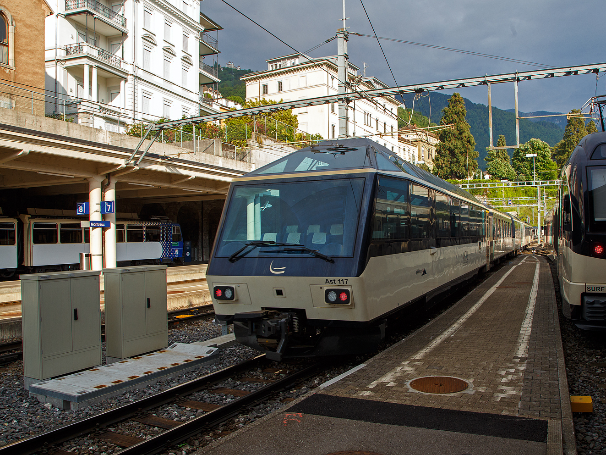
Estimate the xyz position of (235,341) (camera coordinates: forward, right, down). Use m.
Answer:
(7.76, -1.09, 1.84)

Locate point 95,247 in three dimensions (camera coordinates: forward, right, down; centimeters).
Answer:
(1953, -845, 83)

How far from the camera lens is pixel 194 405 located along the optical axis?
5.30 meters

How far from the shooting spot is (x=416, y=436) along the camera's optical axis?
12.7ft

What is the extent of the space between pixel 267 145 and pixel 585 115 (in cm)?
1755

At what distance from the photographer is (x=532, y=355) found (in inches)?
256

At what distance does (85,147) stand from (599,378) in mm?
17083

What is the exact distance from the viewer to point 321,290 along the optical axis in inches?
232

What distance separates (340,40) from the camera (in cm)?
1520

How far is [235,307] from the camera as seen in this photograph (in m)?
6.49

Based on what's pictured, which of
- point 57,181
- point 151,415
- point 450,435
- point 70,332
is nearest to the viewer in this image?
point 450,435

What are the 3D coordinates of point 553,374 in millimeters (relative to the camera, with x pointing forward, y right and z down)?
(5541, 2882, 1691)

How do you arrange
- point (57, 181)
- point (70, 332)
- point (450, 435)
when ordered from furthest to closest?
point (57, 181), point (70, 332), point (450, 435)

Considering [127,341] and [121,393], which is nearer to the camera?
[121,393]

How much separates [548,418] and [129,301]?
5.40 metres

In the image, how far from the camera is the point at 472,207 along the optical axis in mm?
14581

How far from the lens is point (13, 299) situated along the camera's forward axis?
45.6ft

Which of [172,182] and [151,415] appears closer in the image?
[151,415]

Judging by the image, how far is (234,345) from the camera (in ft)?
26.4

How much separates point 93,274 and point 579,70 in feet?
37.7

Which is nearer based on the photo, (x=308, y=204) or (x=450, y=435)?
(x=450, y=435)

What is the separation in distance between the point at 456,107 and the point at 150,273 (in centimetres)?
6738

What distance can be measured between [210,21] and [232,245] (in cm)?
4636
